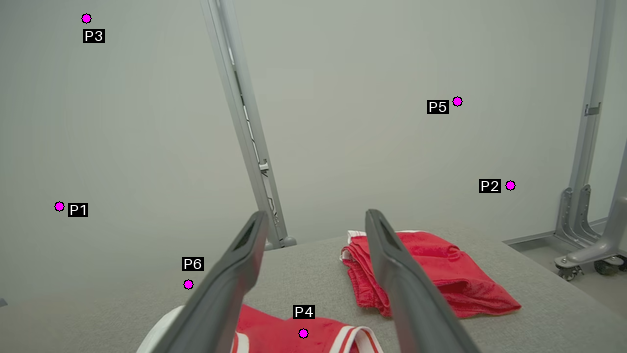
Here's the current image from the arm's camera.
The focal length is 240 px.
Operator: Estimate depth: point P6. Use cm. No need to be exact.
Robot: 41 cm.
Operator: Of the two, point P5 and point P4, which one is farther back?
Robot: Point P5.
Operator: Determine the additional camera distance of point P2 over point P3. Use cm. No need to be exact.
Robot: 20 cm.
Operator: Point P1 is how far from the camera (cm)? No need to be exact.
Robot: 67 cm.
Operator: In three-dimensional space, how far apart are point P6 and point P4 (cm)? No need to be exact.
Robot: 28 cm.
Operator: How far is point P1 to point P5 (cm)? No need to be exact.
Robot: 118 cm.
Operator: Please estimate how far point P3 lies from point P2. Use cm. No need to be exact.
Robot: 126 cm.
